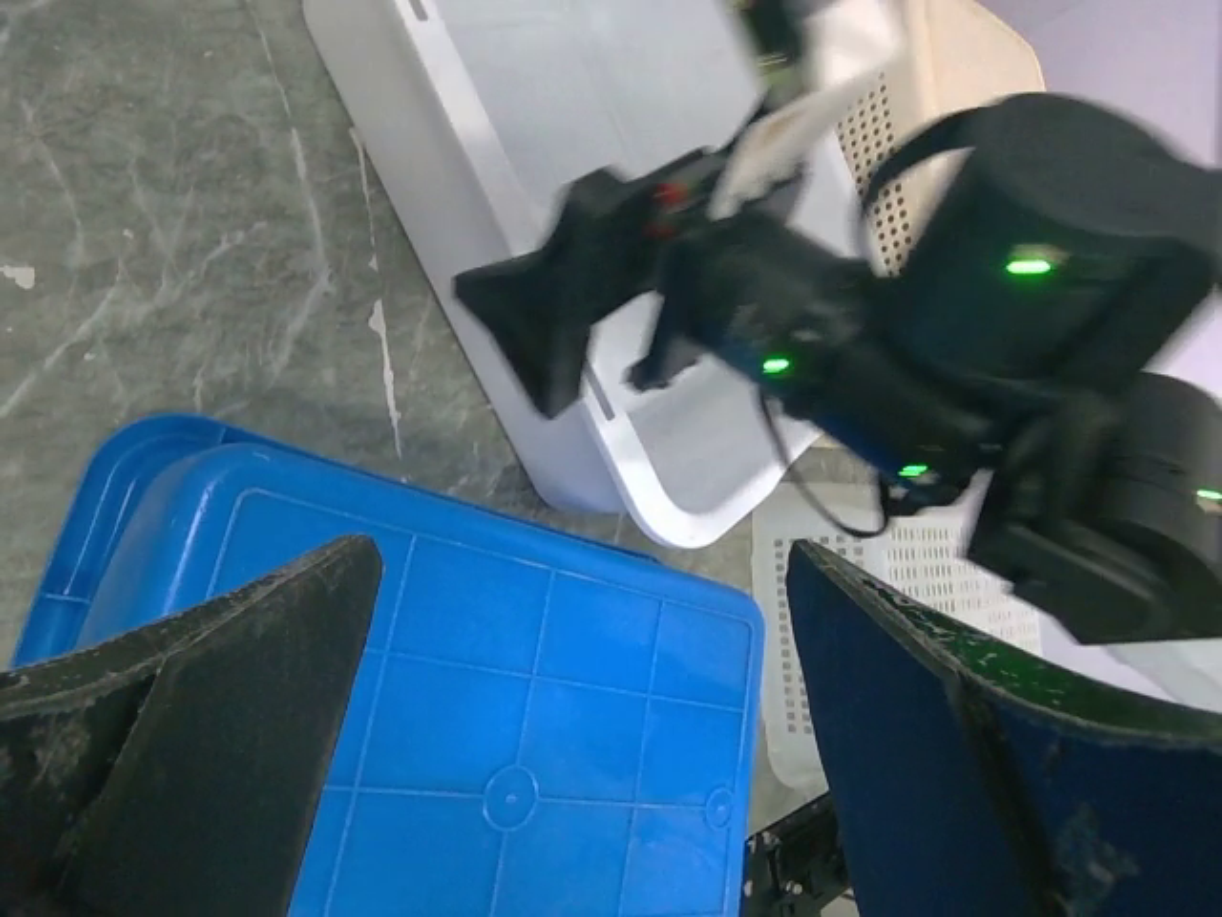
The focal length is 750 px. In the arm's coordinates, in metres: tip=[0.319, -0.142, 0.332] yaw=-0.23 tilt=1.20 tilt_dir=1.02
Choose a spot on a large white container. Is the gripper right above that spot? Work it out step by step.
Large white container: pixel (451, 142)
Where the gripper would land: (243, 597)
Offset right in the picture ~ 0.040 m
Offset up in the picture ~ 0.212 m
Picture right, in the arm's axes = (cos(yaw), sin(yaw)) = (cos(-0.23), sin(-0.23)) = (0.974, -0.228)
Picture up, in the arm's axes = (-sin(yaw), cos(yaw)) = (0.228, 0.974)
Move = offset right * picture right + offset up * picture up = 0.040 * (0.974, -0.228) + 0.212 * (0.228, 0.974) = (0.087, 0.197) m
Target = tip + move = (0.319, -0.142) + (0.087, 0.197) = (0.406, 0.055) m
Length of the move = sqrt(0.087**2 + 0.197**2) = 0.215 m
Lined up (within 0.02 m)? 0.215 >= 0.02, so no
